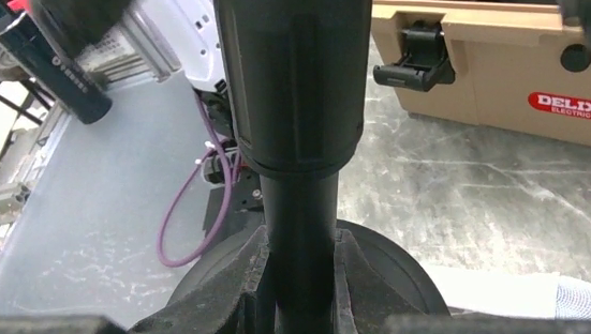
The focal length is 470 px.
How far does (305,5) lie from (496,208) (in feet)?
1.453

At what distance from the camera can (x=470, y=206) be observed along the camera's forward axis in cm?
46.9

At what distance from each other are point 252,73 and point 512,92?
1.426 feet

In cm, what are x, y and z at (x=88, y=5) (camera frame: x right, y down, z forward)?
(-3.7, -2.9, 8.6)

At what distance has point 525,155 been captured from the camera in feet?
1.572

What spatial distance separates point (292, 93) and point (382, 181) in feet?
1.553

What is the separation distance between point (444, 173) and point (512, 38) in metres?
0.179

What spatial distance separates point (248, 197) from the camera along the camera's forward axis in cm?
58.9

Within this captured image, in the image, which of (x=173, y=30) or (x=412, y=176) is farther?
(x=412, y=176)

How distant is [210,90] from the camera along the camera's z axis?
0.513 metres

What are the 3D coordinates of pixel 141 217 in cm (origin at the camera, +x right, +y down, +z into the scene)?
(-21.4, 7.2, 66.2)

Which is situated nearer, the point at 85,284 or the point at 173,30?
the point at 173,30

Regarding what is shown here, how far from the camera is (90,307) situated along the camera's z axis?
590 millimetres

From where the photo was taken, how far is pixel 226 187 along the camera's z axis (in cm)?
53.1

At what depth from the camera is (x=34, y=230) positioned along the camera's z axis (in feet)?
2.449

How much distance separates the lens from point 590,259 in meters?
0.387

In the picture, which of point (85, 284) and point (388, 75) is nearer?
point (388, 75)

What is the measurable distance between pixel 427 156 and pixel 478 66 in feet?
0.414

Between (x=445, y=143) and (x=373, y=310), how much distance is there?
0.483 m

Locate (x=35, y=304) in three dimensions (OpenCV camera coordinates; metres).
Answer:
(-0.346, 0.184, 0.635)

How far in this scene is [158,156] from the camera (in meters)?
0.736

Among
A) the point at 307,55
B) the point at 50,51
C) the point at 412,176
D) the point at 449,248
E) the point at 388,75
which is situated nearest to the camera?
the point at 307,55

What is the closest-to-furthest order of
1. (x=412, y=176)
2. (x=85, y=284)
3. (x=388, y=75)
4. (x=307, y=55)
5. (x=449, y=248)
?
(x=307, y=55) → (x=388, y=75) → (x=449, y=248) → (x=412, y=176) → (x=85, y=284)
